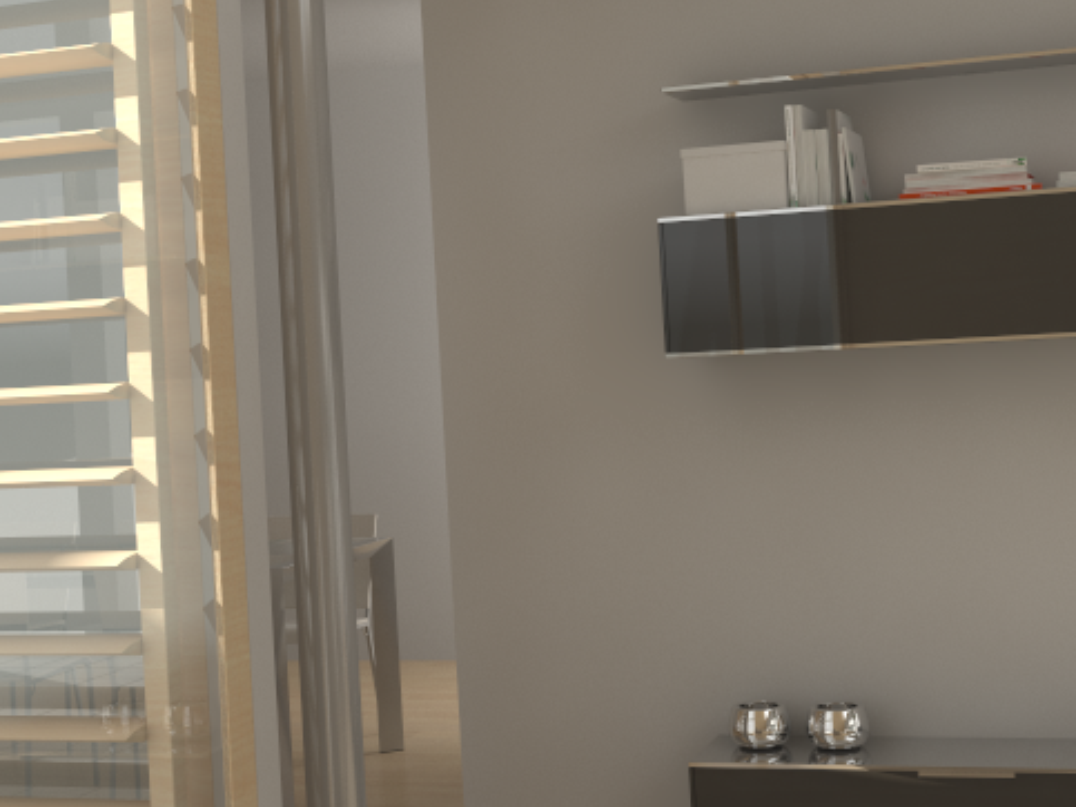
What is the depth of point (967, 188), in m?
4.28
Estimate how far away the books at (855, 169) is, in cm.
439.9
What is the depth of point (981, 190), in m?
4.28
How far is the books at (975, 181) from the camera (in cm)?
428.7
